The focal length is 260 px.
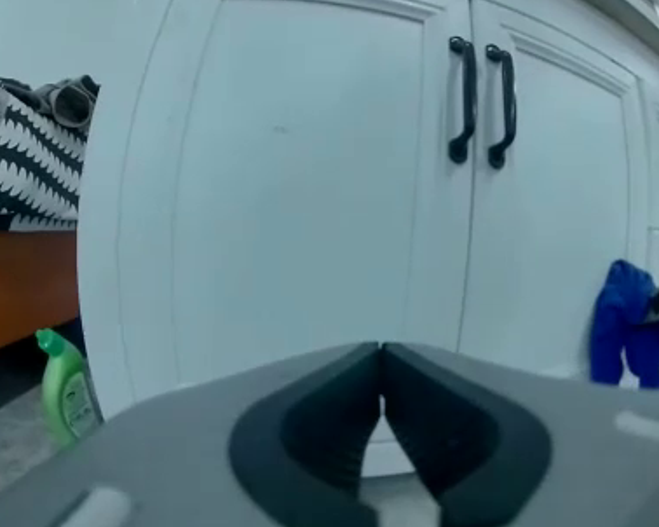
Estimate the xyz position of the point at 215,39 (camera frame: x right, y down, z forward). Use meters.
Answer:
(-0.105, -0.181, 0.167)

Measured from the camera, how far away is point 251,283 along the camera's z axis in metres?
0.20

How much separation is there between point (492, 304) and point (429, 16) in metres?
0.27

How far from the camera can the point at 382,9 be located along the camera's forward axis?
16.2 centimetres

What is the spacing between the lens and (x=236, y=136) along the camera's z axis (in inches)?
7.25

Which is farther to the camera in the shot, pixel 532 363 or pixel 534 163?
pixel 532 363

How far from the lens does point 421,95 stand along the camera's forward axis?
177 mm

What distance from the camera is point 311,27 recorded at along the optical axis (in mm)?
167

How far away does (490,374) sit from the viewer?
0.07 m

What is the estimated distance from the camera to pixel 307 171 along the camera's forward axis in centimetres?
18.9

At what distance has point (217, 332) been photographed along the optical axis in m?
0.21

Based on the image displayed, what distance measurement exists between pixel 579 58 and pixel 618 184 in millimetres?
160

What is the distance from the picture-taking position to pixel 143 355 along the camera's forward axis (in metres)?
0.21

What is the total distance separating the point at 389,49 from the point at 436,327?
0.791ft

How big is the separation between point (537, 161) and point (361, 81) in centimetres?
18.0

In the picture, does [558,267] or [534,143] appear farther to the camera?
[558,267]

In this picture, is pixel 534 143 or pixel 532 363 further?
pixel 532 363

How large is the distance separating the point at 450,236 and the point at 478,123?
0.336 feet

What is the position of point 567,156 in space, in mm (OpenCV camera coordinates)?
(238, -100, 183)

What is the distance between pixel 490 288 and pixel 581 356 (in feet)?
0.58

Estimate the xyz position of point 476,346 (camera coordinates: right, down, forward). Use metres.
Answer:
(0.129, 0.079, 0.214)
